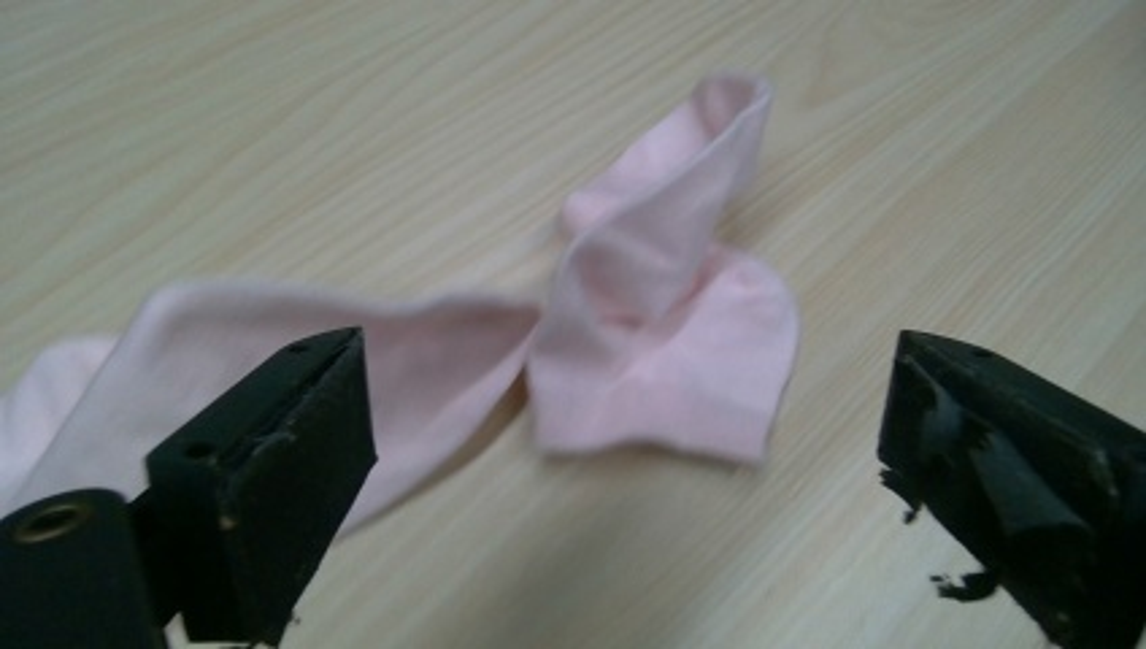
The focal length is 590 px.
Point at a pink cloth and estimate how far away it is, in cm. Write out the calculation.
Location: (655, 350)
Endpoints: (14, 388), (760, 265)
Apparent size = sqrt((760 - 14)**2 + (388 - 265)**2) = 756 px
Real size ~ 23.2 cm
Distance from the camera = focal length * real size / apparent size = 590 * 23.2 / 756 = 18.1 cm
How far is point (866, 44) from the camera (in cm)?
25.9
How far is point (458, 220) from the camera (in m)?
0.205
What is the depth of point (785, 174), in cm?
22.2
